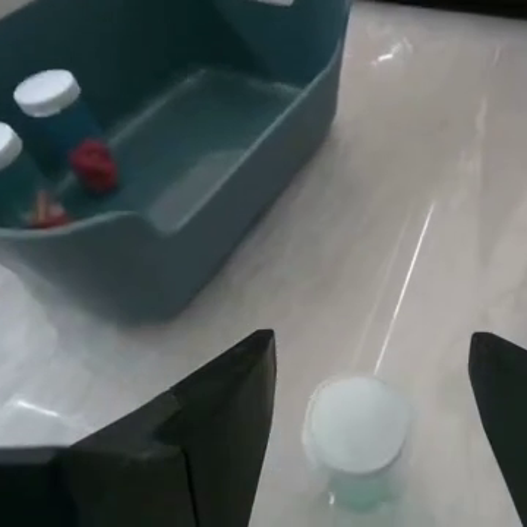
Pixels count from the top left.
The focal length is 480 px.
Operator: In the camera on the hand, the round white cap near x=359, y=412 is how much up or down from the gripper center line, in cm? Round it.
Robot: down by 2
